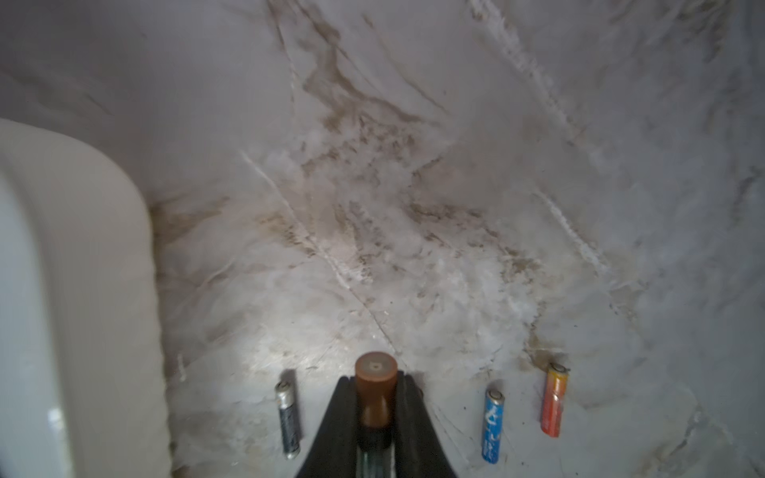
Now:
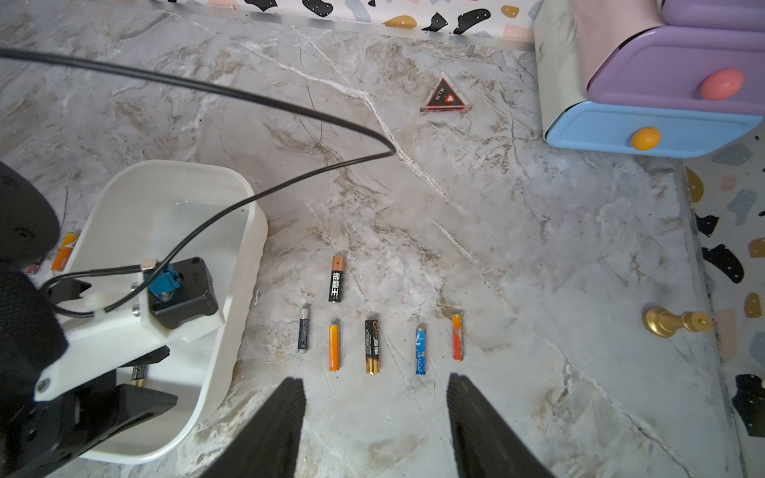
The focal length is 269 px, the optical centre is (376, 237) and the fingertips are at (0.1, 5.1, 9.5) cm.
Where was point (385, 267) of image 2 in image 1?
[433, 292]
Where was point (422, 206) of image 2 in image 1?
[518, 154]
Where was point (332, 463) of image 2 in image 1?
out of view
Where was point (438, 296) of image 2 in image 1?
[527, 335]
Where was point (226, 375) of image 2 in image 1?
out of view
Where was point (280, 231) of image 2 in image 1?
[194, 228]
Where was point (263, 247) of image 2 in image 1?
[157, 277]
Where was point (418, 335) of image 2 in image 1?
[492, 409]
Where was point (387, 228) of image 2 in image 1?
[439, 210]
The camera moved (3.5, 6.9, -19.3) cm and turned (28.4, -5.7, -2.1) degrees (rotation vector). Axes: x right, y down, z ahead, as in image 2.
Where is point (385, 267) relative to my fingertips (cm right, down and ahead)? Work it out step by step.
In image 1: (433, 292)
Lens distortion: small
With the camera's turn undone = (433, 292) rotated by (-28.4, 5.7, 2.1) degrees = (477, 471)
Disparity in y = 471 − 267 = 204 px
Pixels from centre = 471 − 237 = 234 px
Depth = (focal length × move down − pixels from centre × move ahead) / disparity = (269 × 6.9 − 234 × (-19.3)) / 204 = (1856.1 − (-4516.2)) / 204 = 6372.3 / 204 = 31.2 cm
Right of the camera ≈ 1.0 cm
Down from the camera ≈ 3.3 cm
Offset = (right, down, depth) − fingertips = (1.0, 3.3, 31.2) − (0.1, 5.1, 9.5) = (0.9, -1.8, 21.7) cm
Is that point where the fingertips would close? no
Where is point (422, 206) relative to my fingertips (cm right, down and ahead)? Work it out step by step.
In image 1: (518, 154)
Lens distortion: small
With the camera's turn undone = (518, 154) rotated by (-28.4, 5.7, 2.1) degrees = (551, 296)
Disparity in x = 551 − 422 = 129 px
Pixels from centre = 551 − 376 = 175 px
Depth = (focal length × move right − pixels from centre × move ahead) / disparity = (269 × 3.5 − 175 × (-19.3)) / 129 = (941.5 − (-3377.5)) / 129 = 4319 / 129 = 33.5 cm
Right of the camera ≈ 5.7 cm
Down from the camera ≈ -3.6 cm
Offset = (right, down, depth) − fingertips = (5.7, -3.6, 33.5) − (0.1, 5.1, 9.5) = (5.6, -8.7, 24.0) cm
Is that point where the fingertips would close? no
